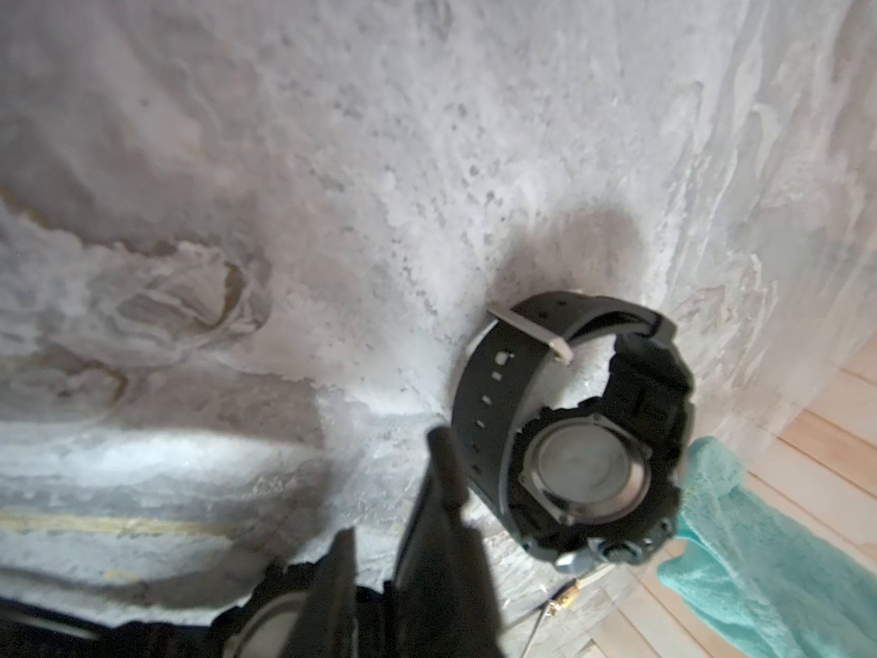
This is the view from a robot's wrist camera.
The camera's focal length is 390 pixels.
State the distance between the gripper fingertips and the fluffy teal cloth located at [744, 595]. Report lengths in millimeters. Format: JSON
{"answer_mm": 262}

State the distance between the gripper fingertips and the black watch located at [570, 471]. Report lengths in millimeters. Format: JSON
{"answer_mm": 67}

